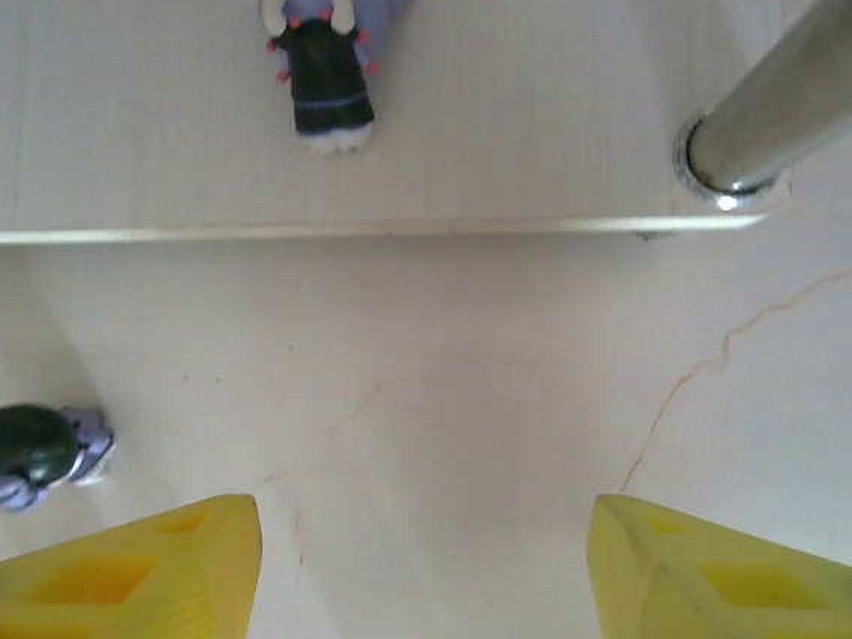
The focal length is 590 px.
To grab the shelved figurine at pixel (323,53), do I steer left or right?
Hmm, left.
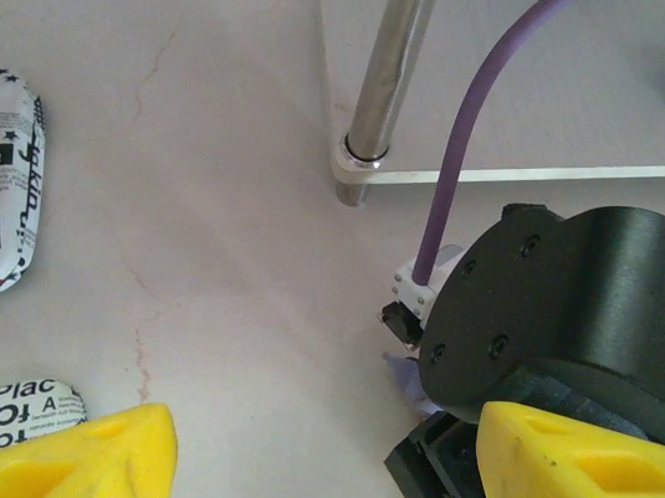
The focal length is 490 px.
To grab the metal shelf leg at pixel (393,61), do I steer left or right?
Hmm, right.
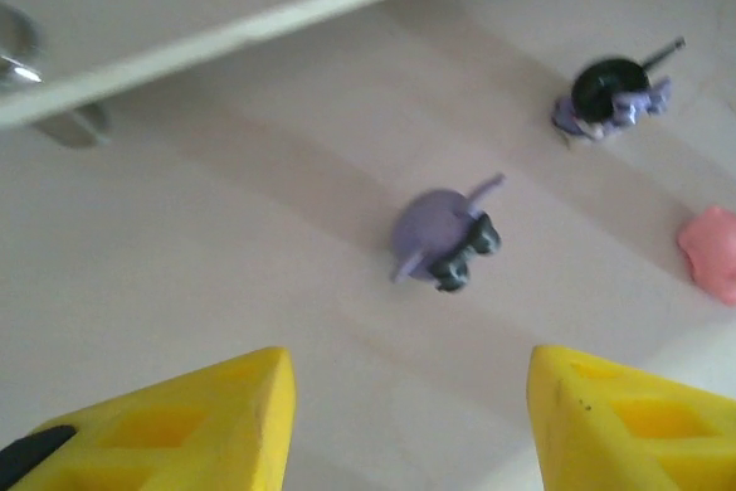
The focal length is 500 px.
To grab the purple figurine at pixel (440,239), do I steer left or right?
Hmm, right.
